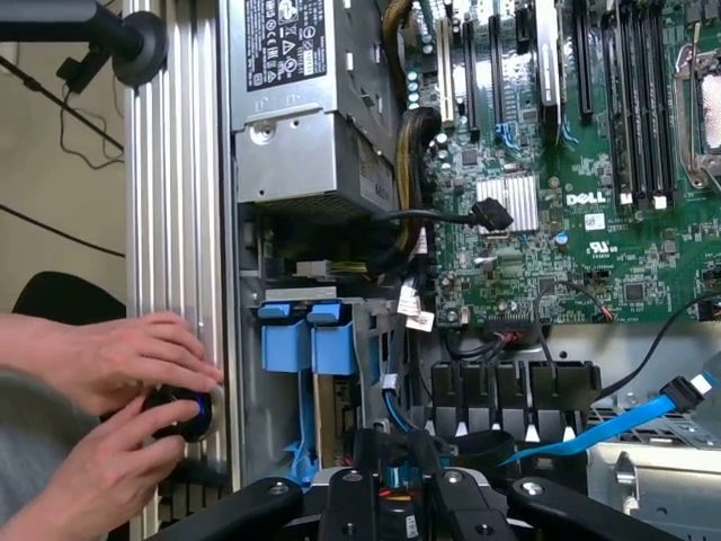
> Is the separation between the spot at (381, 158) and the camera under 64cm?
Yes
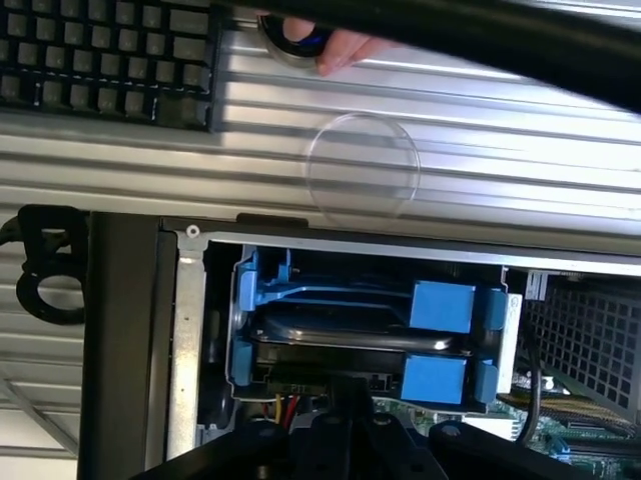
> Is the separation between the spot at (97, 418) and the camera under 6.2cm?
No
